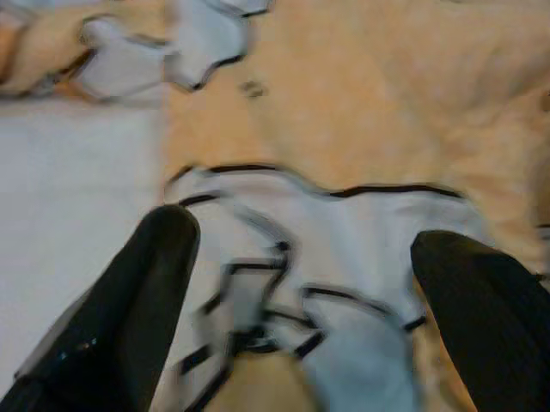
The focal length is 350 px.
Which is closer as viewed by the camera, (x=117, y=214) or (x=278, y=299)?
(x=278, y=299)

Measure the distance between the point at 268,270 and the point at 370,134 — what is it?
0.419 feet

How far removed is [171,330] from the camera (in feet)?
0.282

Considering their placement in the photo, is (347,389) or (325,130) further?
(325,130)

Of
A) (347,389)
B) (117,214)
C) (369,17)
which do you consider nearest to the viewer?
(347,389)

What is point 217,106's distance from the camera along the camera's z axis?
26.0cm

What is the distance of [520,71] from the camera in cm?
29.6

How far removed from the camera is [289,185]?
23.0 centimetres

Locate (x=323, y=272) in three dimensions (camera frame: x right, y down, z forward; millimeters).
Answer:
(27, 38, 204)

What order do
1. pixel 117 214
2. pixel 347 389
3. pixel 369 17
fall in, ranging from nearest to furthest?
pixel 347 389
pixel 117 214
pixel 369 17

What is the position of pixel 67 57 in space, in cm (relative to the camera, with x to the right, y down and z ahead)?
(-18.3, -13.1, 30.5)

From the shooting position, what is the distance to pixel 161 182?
0.835 feet

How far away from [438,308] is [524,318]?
1.21 inches

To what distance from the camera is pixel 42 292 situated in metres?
0.202

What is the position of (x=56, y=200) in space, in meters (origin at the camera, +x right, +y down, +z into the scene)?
(-0.156, -0.005, 0.246)

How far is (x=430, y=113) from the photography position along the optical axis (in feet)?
0.920

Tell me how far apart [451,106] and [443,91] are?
0.046 feet

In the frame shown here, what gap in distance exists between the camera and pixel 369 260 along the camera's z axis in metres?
0.217

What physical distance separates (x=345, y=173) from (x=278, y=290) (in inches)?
3.73

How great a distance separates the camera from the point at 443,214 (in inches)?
9.79

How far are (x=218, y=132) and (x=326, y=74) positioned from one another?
0.323ft

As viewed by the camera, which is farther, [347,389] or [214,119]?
[214,119]

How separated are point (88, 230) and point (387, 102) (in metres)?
0.230
